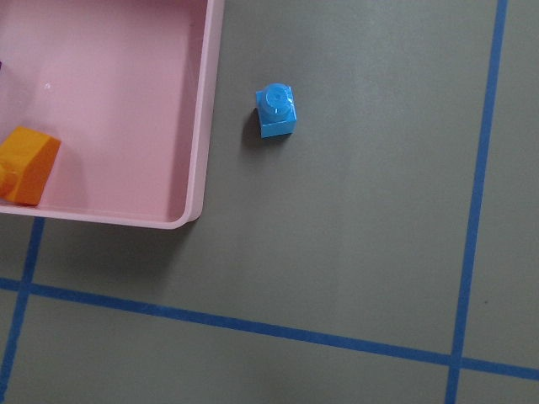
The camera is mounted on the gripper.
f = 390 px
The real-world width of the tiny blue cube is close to 3.1 cm.
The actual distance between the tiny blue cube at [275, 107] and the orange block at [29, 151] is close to 21.2 cm.
